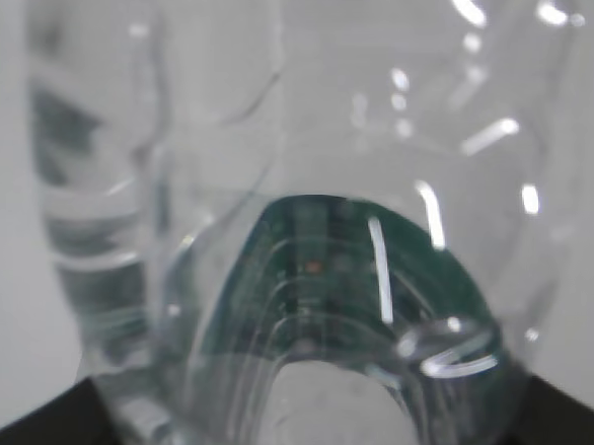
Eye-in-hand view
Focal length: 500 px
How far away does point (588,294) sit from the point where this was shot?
28 centimeters
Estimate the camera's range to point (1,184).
31 centimeters
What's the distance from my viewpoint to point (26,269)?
35 centimeters
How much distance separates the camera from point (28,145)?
34 centimeters
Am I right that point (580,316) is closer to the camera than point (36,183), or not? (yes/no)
yes
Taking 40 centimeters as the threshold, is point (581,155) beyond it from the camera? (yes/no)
no
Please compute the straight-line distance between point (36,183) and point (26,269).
6 centimeters
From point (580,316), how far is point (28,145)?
36 centimeters
